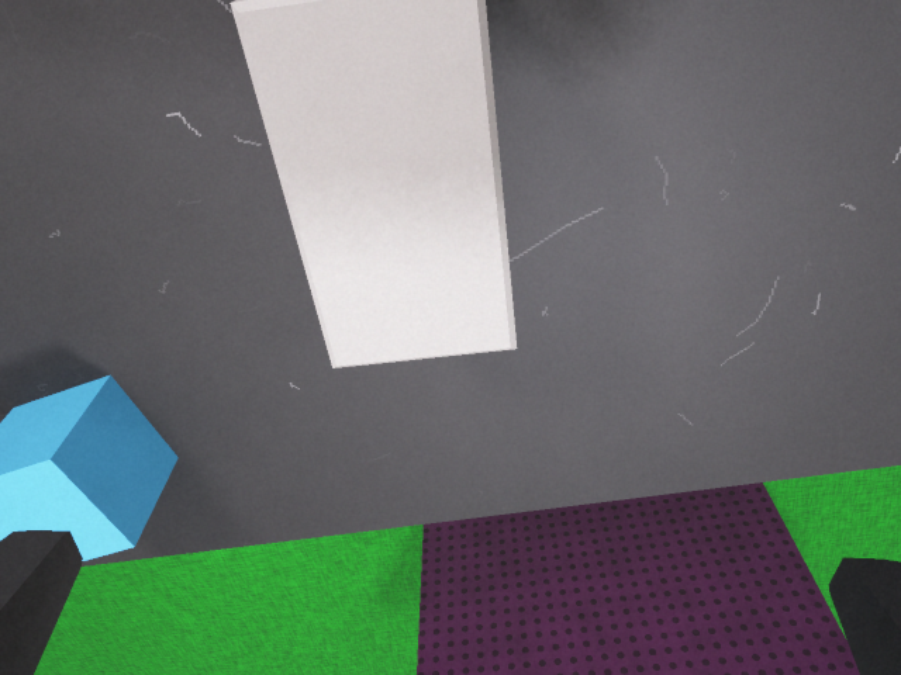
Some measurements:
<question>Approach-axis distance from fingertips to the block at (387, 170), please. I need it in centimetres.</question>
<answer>6.1</answer>
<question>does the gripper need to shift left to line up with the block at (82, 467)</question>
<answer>yes</answer>
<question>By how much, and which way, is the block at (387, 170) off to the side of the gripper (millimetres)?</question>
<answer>14 to the left</answer>
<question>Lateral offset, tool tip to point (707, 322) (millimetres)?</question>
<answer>80 to the right</answer>
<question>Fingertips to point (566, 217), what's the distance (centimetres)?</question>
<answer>12.7</answer>
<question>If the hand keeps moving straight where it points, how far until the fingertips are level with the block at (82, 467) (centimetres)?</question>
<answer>8.3</answer>
